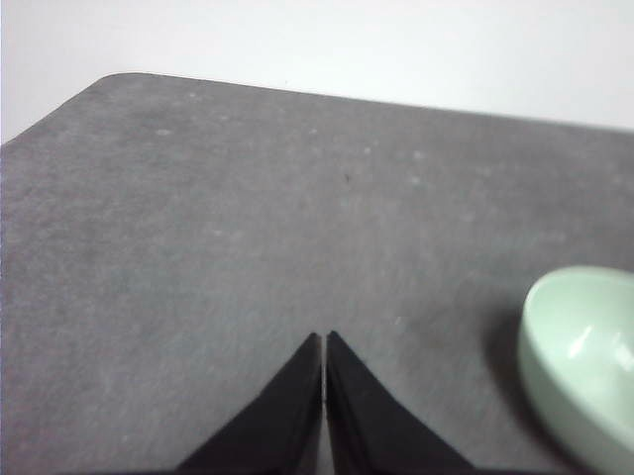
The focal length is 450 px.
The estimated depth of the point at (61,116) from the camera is 53.6 cm.
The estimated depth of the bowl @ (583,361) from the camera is 29.1 cm.
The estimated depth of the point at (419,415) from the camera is 25.1 cm.
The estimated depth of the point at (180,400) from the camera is 24.2 cm.
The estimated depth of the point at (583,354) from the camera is 29.3 cm.
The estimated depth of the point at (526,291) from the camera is 35.8 cm.
